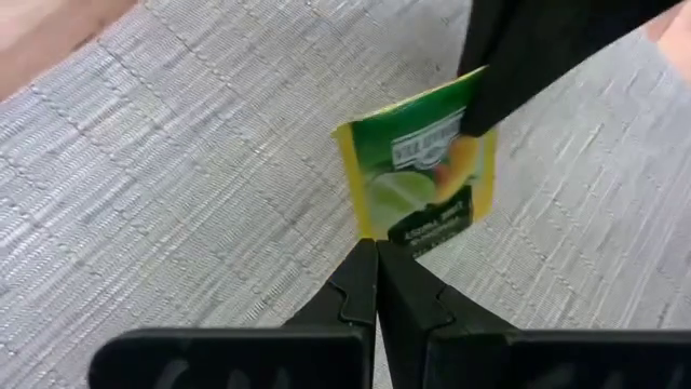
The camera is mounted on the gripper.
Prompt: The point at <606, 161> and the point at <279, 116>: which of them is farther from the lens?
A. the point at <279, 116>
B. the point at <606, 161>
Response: B.

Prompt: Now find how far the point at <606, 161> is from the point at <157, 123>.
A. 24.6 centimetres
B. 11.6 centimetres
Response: A.

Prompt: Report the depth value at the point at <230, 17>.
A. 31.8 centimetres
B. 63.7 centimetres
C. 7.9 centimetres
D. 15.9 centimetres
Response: D.

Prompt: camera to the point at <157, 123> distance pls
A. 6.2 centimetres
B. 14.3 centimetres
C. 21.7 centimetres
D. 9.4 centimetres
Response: B.

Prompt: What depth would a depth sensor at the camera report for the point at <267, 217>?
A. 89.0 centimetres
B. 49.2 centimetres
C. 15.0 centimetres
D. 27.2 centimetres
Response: C.

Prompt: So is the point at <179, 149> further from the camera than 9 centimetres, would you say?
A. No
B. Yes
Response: B.

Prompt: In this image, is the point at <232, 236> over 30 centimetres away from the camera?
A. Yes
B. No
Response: B.

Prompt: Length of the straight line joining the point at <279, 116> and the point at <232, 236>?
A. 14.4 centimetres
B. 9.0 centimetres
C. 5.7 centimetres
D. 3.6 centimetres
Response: C.

